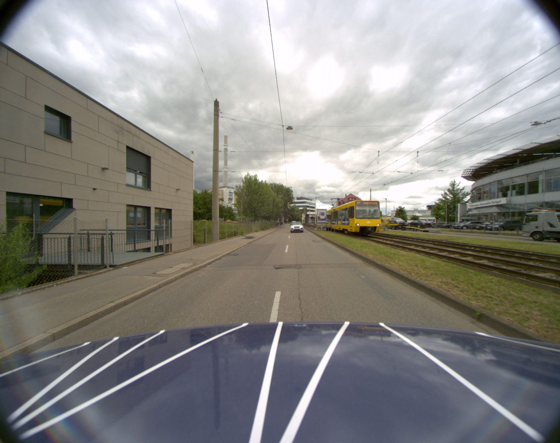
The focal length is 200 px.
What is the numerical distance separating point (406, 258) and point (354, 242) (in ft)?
22.0

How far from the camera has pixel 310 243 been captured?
50.4 feet

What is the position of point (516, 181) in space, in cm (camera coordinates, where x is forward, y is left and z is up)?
(3395, -4061, 725)

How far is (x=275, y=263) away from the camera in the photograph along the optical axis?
8.17 meters

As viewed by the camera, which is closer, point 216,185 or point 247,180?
point 216,185

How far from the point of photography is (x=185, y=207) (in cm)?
1777

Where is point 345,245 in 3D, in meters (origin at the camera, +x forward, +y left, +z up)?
(12.58, -4.13, -1.41)

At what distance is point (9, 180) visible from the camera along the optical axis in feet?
21.9

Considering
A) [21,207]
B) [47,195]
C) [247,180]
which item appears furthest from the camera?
[247,180]

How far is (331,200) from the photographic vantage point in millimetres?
34041

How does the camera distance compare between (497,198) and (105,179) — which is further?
(497,198)

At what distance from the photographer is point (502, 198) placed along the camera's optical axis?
34.8 m

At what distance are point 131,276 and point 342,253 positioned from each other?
352 inches

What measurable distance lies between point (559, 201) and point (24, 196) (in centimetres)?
5031

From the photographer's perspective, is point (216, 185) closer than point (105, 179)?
No

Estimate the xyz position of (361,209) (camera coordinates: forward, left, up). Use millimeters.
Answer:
(19214, -7834, 1401)

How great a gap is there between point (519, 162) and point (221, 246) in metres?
54.3

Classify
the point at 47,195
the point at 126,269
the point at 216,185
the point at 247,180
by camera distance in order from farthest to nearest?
the point at 247,180 > the point at 216,185 > the point at 47,195 > the point at 126,269

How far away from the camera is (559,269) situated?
22.3 feet

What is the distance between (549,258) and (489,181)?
4036 centimetres

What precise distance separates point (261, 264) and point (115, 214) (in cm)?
890

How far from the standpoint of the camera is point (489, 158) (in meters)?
34.1

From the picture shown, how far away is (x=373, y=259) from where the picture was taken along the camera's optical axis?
26.8 ft
